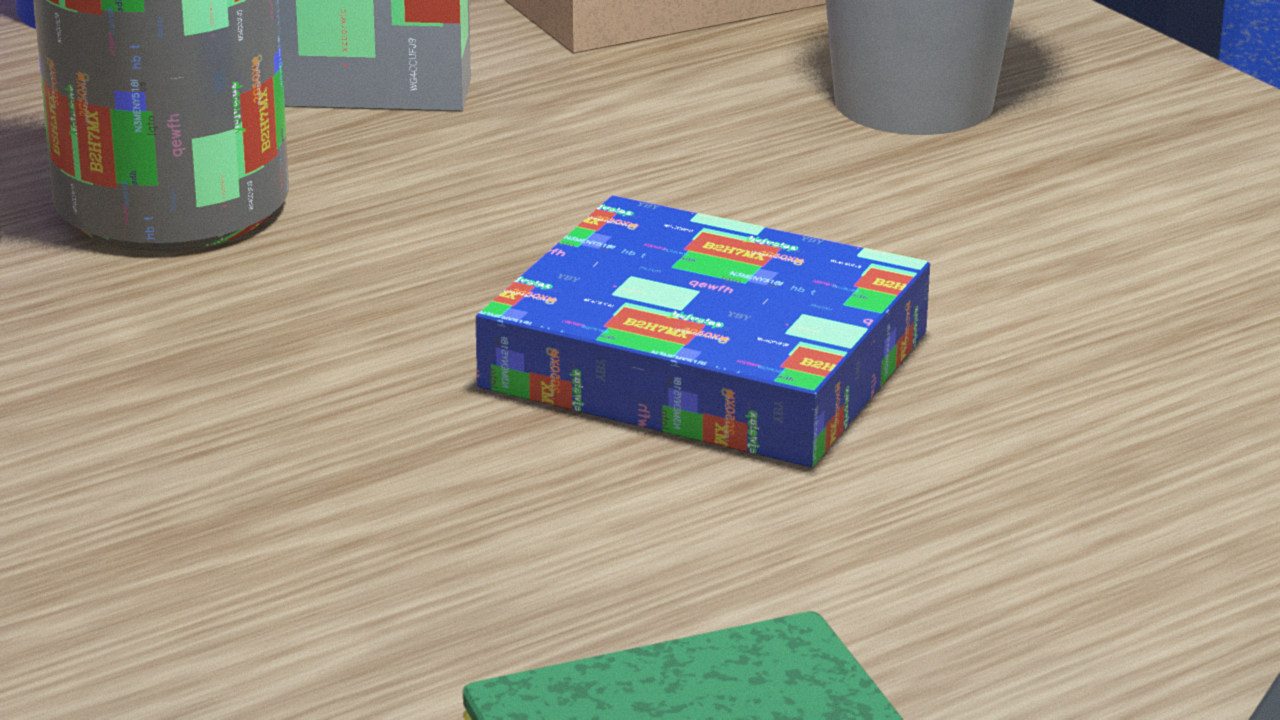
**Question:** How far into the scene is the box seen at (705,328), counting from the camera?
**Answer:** 35.6 in.

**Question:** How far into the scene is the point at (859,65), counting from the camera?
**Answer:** 42.7 in.

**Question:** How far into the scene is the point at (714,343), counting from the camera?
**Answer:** 35.2 in.

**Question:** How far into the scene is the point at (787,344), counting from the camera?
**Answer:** 35.2 in.

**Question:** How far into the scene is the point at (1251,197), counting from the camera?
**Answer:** 41.2 in.

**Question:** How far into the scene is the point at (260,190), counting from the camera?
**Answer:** 39.7 in.

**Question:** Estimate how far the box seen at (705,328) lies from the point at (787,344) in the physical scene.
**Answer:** 1.0 in.

